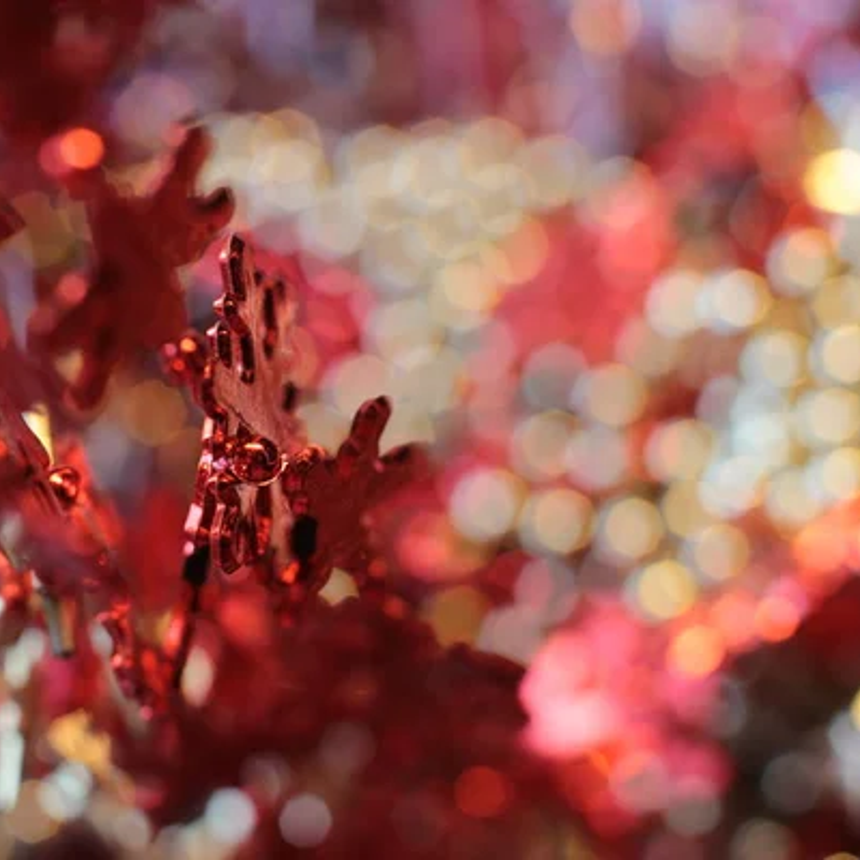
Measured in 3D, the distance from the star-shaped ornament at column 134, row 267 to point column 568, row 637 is 5.6 centimetres.
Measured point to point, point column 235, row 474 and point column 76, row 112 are 3.7 centimetres apart.
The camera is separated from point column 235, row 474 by 8.3 centimetres.
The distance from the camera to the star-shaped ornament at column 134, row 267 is 10.1 centimetres.
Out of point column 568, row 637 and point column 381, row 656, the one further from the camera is point column 568, row 637.
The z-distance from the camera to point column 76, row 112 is 11.1 centimetres.
